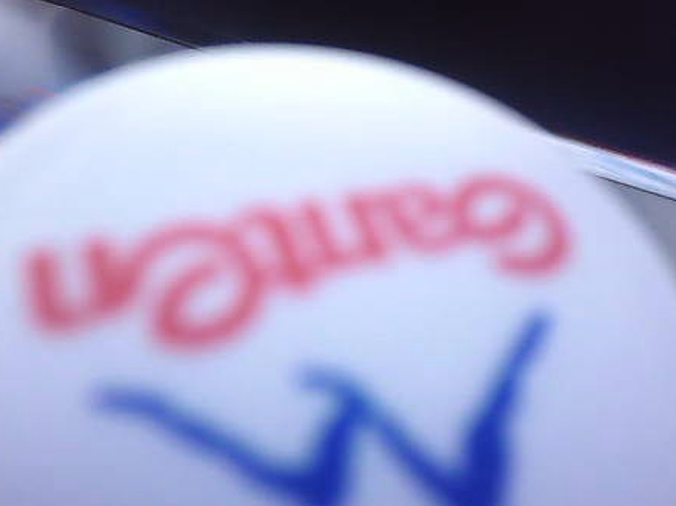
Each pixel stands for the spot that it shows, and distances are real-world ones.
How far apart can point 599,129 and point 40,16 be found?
493 mm

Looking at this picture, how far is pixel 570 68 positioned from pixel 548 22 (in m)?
0.023

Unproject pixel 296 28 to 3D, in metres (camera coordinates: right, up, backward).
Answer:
(-0.024, 0.127, -0.393)

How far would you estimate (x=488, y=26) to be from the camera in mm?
328

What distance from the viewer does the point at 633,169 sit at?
1.090 ft

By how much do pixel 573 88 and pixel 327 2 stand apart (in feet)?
0.446

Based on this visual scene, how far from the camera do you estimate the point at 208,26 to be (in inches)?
17.01

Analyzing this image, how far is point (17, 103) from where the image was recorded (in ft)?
2.051

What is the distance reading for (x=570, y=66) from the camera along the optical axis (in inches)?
12.56

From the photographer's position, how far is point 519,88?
33.8 centimetres

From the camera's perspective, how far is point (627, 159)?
0.331 metres

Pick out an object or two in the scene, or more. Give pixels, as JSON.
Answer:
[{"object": "white cap", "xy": [301, 340]}]

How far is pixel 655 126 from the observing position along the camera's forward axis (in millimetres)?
315

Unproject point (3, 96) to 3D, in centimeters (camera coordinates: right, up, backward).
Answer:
(-29.9, 14.1, -61.4)
